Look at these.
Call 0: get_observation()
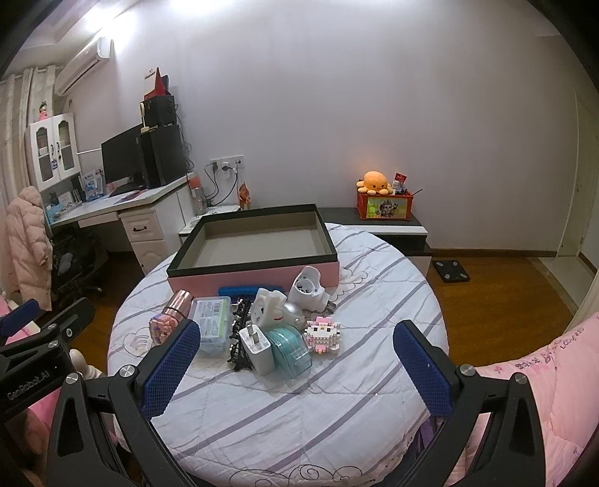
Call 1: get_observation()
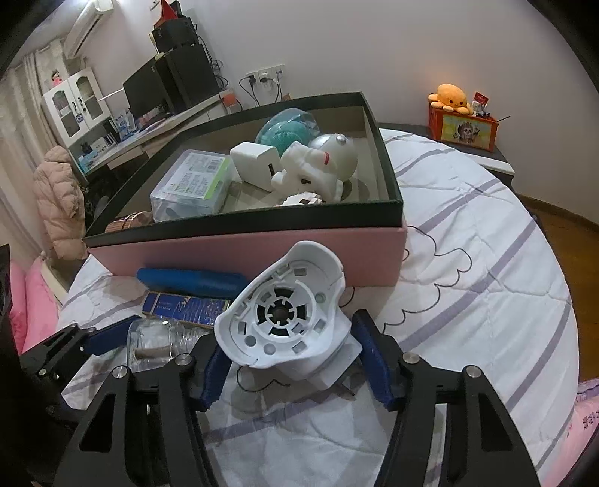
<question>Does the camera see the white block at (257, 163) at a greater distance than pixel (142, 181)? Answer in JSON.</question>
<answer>{"value": false}</answer>
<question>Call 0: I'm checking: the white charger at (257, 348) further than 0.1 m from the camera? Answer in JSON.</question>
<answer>{"value": true}</answer>
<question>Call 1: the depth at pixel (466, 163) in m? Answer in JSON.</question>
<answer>{"value_m": 0.178}</answer>
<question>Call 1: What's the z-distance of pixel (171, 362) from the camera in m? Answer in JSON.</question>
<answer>{"value_m": 0.070}</answer>
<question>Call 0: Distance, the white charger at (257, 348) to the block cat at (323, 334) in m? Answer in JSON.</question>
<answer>{"value_m": 0.080}</answer>
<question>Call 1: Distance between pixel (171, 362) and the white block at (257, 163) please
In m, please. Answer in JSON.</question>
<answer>{"value_m": 0.165}</answer>
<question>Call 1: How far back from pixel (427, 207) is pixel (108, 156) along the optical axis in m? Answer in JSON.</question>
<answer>{"value_m": 1.029}</answer>
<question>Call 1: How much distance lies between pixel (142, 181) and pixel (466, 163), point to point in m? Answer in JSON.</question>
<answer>{"value_m": 0.383}</answer>
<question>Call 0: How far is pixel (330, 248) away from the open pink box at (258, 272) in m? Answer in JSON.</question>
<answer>{"value_m": 0.127}</answer>
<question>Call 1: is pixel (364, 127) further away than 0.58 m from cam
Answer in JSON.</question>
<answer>{"value": false}</answer>
